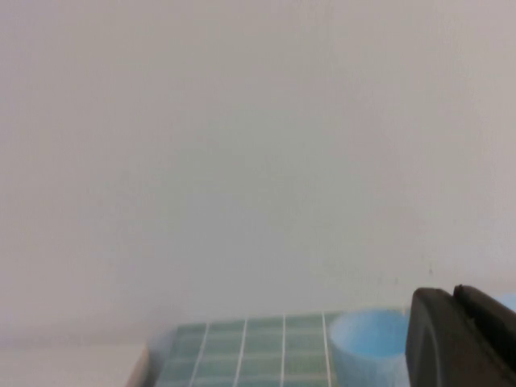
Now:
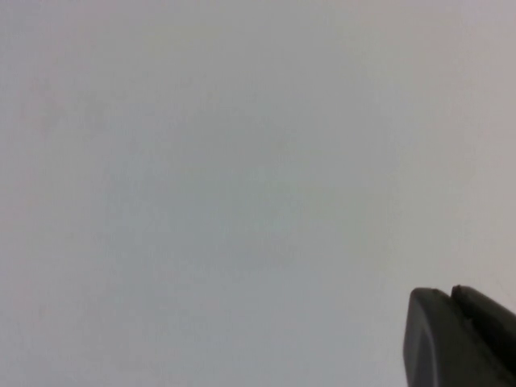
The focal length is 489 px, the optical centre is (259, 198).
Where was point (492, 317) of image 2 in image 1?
on the gripper
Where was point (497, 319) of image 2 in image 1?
on the gripper
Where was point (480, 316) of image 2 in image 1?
on the gripper
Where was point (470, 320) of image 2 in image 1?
on the gripper
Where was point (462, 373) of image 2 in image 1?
on the gripper
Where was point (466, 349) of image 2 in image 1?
on the gripper
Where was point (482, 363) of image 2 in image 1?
on the gripper
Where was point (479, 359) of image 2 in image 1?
on the gripper
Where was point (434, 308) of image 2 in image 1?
on the gripper
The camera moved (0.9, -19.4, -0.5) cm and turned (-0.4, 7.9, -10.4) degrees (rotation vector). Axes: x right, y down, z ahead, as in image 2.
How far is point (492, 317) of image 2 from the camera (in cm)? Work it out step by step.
Match in image 1: it moves with the camera, so can't triangulate
Estimated depth ~ 9.7 cm
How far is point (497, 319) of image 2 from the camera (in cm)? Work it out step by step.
Match in image 1: it moves with the camera, so can't triangulate
Estimated depth ~ 9.6 cm
